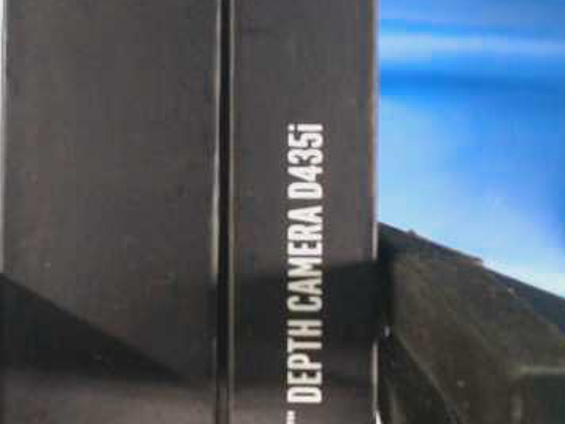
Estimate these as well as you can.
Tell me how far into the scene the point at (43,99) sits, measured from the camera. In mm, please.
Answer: 135 mm
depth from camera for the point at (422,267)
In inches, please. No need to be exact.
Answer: 5 in
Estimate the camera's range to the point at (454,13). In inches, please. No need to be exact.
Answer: 15 in
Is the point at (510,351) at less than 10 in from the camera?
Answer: yes
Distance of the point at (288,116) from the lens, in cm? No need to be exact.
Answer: 14 cm
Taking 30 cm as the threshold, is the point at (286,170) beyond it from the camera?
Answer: no
